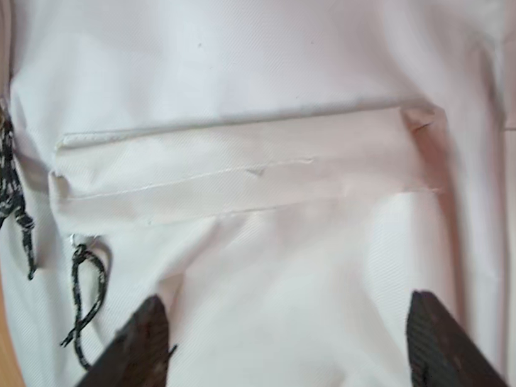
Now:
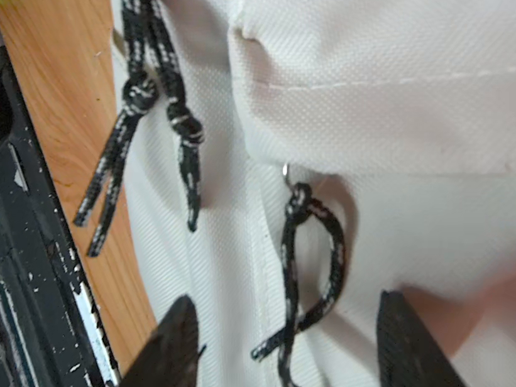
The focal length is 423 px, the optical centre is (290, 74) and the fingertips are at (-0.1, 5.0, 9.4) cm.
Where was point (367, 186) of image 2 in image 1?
[113, 239]
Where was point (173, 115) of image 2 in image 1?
[17, 215]
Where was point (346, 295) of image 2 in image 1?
[106, 299]
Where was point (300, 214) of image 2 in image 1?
[79, 259]
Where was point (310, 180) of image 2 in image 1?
[86, 241]
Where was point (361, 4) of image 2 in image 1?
[107, 158]
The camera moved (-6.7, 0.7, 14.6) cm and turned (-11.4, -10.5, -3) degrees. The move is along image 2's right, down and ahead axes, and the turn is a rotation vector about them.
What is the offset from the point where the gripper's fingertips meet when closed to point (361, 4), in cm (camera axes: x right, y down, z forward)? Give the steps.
Same point in image 1: (107, 158)
Lens distortion: small
With the camera's turn undone = (107, 158) rotated by (11.4, 10.5, 3) degrees = (194, 63)
Shift in x = 194 - 361 = -167 px
Pixels from centre = 194 - 290 = -96 px
Depth = (focal length · move right - pixels from centre · move ahead) / shift = (423 · (-6.7) - (-96) · 14.6) / (-167) = (-2834.1 - (-1401.6)) / (-167) = -1432.5 / (-167) = 8.6 cm
Right of the camera = (x - centre x) · depth / focal length = (361 - 290) · 8.6 / 423 = 1.4 cm
Down from the camera = (y - centre y) · depth / focal length = (4 - 74) · 8.6 / 423 = -1.4 cm
From the fingertips = (right, down, depth) - fingertips = (1.4, -1.4, 8.6) - (-0.1, 5.0, 9.4) = (1.5, -6.4, -0.8) cm
Between the fingers? no
